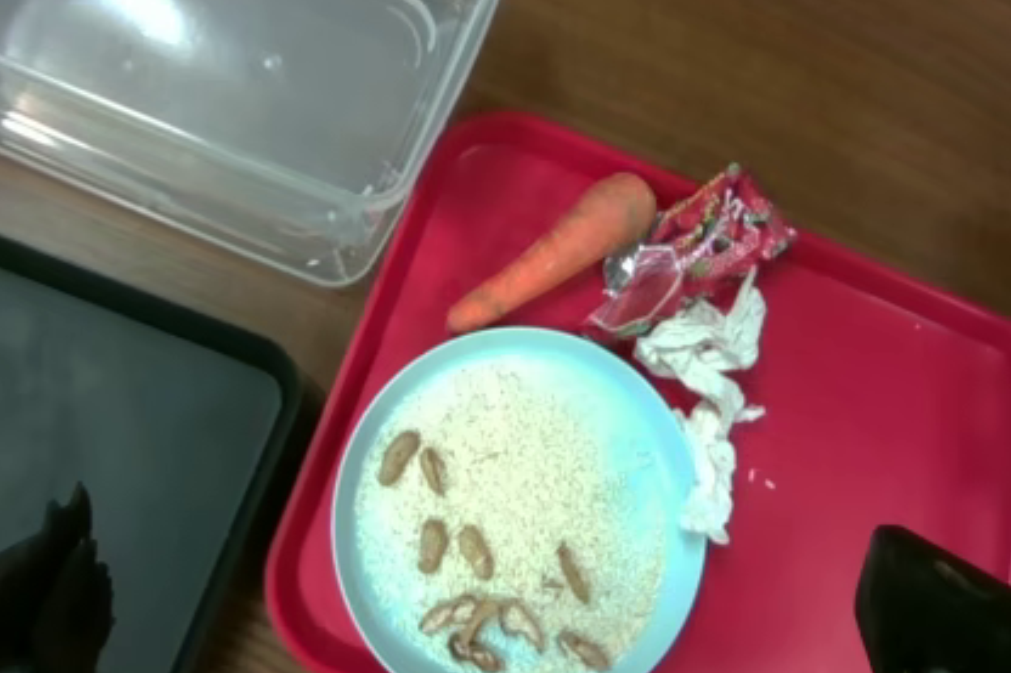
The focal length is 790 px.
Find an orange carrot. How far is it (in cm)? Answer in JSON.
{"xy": [608, 217], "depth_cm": 41.2}
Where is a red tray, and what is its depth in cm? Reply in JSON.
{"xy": [910, 436], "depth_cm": 45.3}
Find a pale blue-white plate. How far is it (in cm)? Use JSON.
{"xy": [603, 375], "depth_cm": 40.4}
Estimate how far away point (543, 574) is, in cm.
38.4
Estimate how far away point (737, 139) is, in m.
0.482
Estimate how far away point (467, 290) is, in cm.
42.0
